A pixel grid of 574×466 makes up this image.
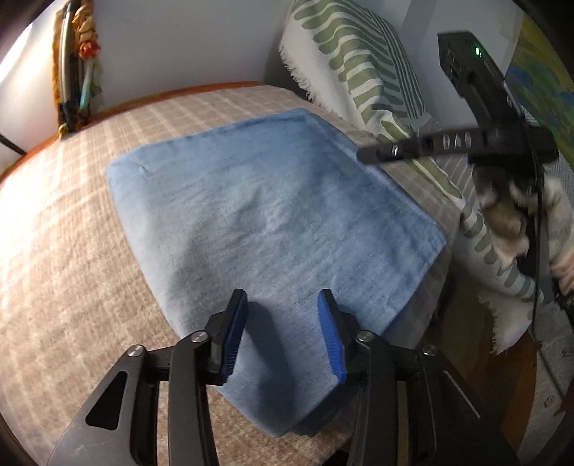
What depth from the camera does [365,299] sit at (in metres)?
0.129

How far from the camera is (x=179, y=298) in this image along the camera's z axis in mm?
115

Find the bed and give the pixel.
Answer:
(72, 251)

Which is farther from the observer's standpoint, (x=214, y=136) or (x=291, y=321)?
(x=214, y=136)

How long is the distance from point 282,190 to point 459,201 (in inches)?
14.23

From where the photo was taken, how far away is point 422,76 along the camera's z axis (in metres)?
0.694

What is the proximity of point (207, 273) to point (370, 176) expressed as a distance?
17.7cm

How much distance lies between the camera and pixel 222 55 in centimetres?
39.9

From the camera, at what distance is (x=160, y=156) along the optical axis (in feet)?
0.574

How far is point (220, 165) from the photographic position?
0.177 m

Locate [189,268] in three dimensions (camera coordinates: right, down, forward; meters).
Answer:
(-0.059, 0.019, 0.126)

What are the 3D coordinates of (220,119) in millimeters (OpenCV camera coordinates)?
(-104, -186, 307)

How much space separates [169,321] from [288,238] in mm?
93

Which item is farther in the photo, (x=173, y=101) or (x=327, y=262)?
(x=173, y=101)

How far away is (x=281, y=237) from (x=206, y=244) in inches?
1.97

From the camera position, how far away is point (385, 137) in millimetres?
412

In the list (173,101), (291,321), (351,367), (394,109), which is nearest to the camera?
(351,367)

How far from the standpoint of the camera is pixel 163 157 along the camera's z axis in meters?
0.174

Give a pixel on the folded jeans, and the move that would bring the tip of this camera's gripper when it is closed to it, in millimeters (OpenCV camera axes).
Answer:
(273, 222), offset (-9, -45, 24)
